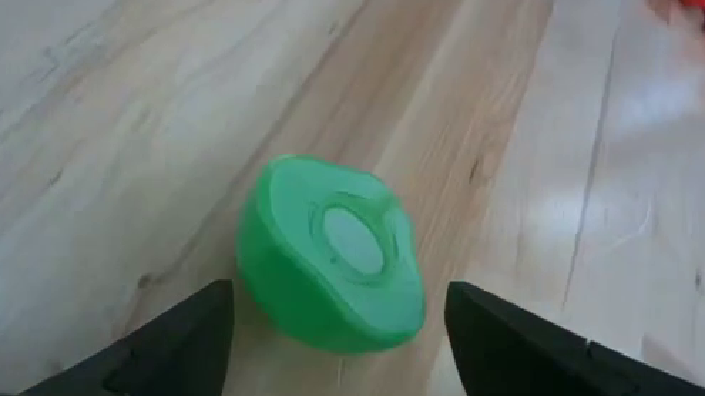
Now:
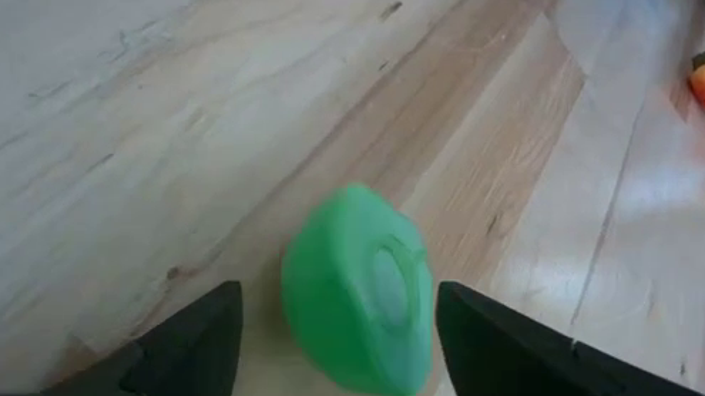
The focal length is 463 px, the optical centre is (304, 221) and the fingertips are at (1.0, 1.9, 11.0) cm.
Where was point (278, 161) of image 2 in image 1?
[236, 148]
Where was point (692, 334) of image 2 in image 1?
[704, 242]
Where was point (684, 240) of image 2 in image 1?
[684, 148]
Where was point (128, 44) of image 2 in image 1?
[57, 59]
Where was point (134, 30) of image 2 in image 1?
[60, 44]
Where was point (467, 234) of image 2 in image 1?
[449, 182]
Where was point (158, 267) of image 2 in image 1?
[128, 278]
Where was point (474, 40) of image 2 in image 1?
out of view
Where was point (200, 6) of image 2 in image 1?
[126, 5]
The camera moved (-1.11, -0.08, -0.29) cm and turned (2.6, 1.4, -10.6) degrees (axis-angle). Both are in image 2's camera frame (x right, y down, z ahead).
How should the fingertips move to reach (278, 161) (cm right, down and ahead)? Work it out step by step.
Same point in image 1: (236, 148)
Lens distortion: small
Corrected for the turn = (236, 148) rotated by (-2.6, -1.4, 10.6) degrees = (238, 157)
Disparity in x = 238 - 278 = -40 px
Pixels from centre = 238 - 304 = -66 px
Depth = (focal length · move right - pixels from centre · move ahead) / disparity = (463 · (-1.11) - (-66) · (-0.29)) / (-40) = (-513.93 - 19.14) / (-40) = -533.07 / (-40) = 13.3 cm
Right of the camera = (x - centre x) · depth / focal length = (278 - 304) · 13.3 / 463 = -0.7 cm
Down from the camera = (y - centre y) · depth / focal length = (161 - 221) · 13.3 / 463 = -1.7 cm
From the fingertips = (right, down, depth) - fingertips = (-0.7, -1.7, 13.3) - (1.0, 1.9, 11.0) = (-1.7, -3.6, 2.3) cm
Between the fingers? no
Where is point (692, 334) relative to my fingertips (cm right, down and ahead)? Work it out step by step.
Same point in image 1: (704, 242)
Lens distortion: small
Corrected for the turn = (704, 242) rotated by (-2.6, -1.4, 10.6) degrees = (675, 334)
Disparity in x = 675 - 692 = -17 px
Pixels from centre = 675 - 304 = 371 px
Depth = (focal length · move right - pixels from centre · move ahead) / disparity = (463 · (-1.11) - 371 · (-0.29)) / (-17) = (-513.93 - (-107.59)) / (-17) = -406.34 / (-17) = 23.9 cm
Right of the camera ≈ 20.3 cm
Down from the camera ≈ 5.9 cm
From the fingertips = (right, down, depth) - fingertips = (20.3, 5.9, 23.9) - (1.0, 1.9, 11.0) = (19.3, 4.0, 12.9) cm
Between the fingers? no
